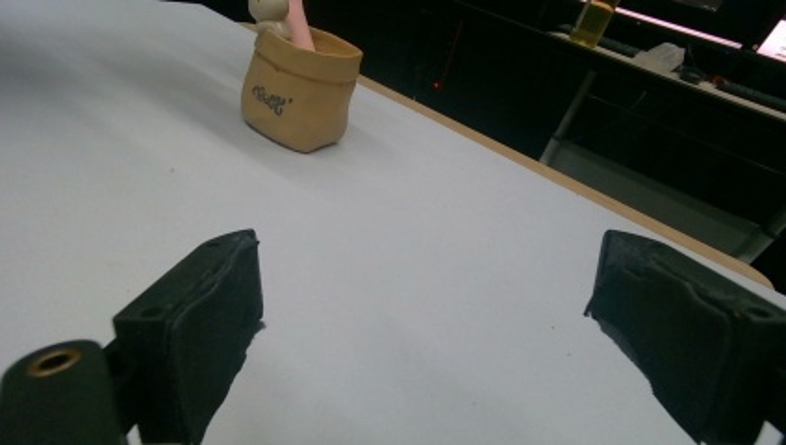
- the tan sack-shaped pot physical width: 77 millimeters
